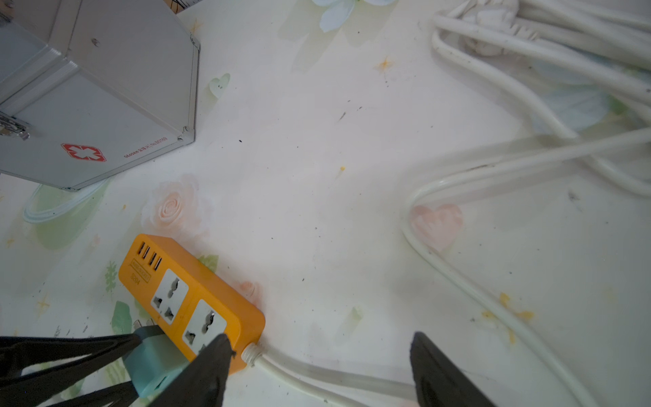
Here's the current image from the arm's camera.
In camera coordinates, the point at (381,137) has a depth of eight inches.
In the depth comparison of the point at (433,355) and the point at (439,22), the closer one is the point at (433,355).
In camera coordinates, the point at (191,240) has a depth of ten inches.
From the lens, the point at (299,183) is about nine inches away.
By my estimate, the point at (226,284) is nine inches from the camera.
The image puts the point at (66,269) at a depth of thirteen inches.
Taking depth into account, the point at (299,183) and the point at (66,269) are fourteen inches apart.
